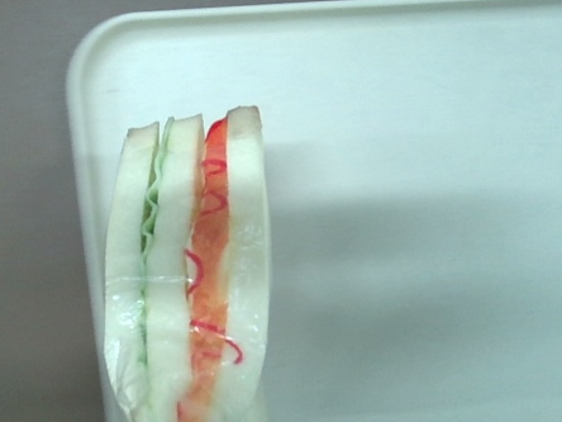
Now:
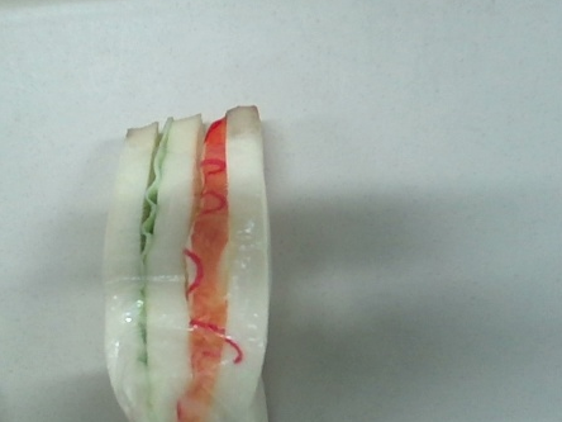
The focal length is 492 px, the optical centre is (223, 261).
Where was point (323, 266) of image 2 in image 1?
[412, 248]
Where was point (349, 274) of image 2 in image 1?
[433, 255]
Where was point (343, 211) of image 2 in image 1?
[432, 204]
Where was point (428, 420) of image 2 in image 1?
[488, 379]
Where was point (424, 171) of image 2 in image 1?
[501, 175]
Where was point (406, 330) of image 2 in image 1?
[476, 303]
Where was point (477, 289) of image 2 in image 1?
[538, 273]
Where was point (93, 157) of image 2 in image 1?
hidden
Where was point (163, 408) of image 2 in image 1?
moved
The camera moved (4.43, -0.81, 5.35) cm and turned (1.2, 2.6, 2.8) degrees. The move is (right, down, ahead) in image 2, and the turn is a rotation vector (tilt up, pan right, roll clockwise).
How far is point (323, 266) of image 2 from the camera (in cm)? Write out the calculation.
In image 1: (412, 248)
Lens distortion: small
Corrected for the turn = (412, 248) rotated by (-1.2, -2.6, -2.8) degrees = (386, 250)
Shift in x = 386 − 323 = 63 px
Pixels from centre = 386 − 223 = 163 px
Depth = (focal length × move right − pixels from centre × move ahead) ÷ shift = (492 × 4.43 − 163 × 5.35) ÷ 63 = (2179.56 − 872.05) ÷ 63 = 1307.51 ÷ 63 = 20.8 cm
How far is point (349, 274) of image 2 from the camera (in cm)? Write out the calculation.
In image 1: (433, 255)
Lens distortion: small
Corrected for the turn = (433, 255) rotated by (-1.2, -2.6, -2.8) degrees = (407, 256)
Shift in x = 407 − 349 = 58 px
Pixels from centre = 407 − 223 = 184 px
Depth = (focal length × move right − pixels from centre × move ahead) ÷ shift = (492 × 4.43 − 184 × 5.35) ÷ 58 = (2179.56 − 984.4) ÷ 58 = 1195.16 ÷ 58 = 20.6 cm
